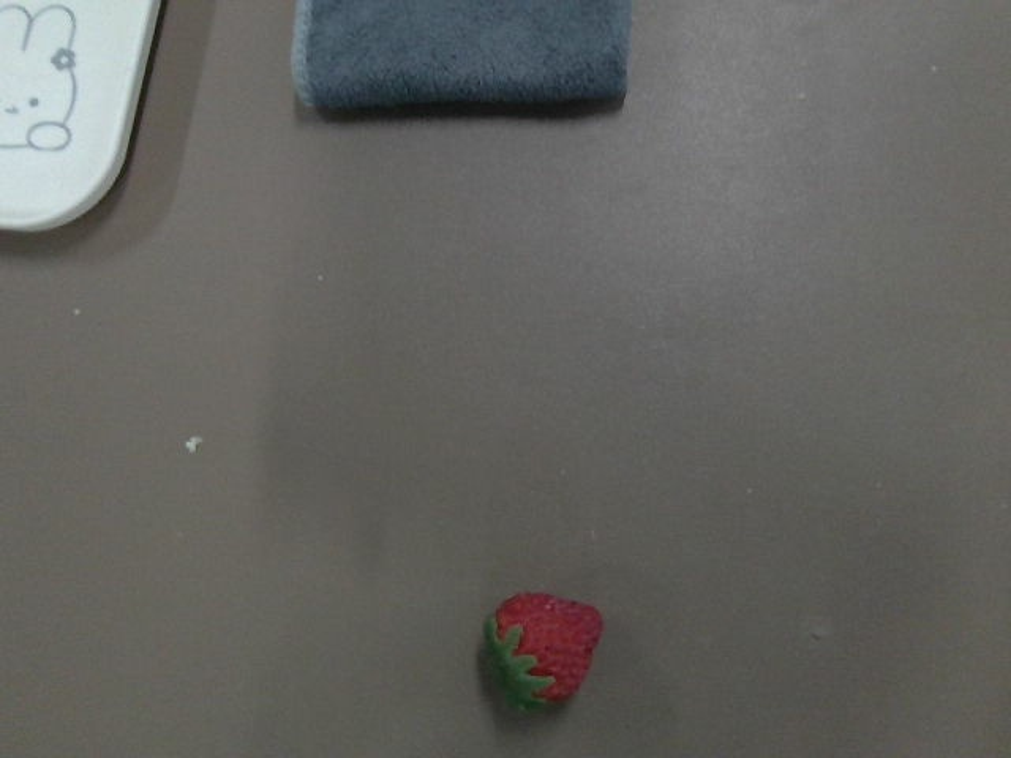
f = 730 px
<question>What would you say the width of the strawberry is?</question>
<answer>Just about 0.030 m.</answer>
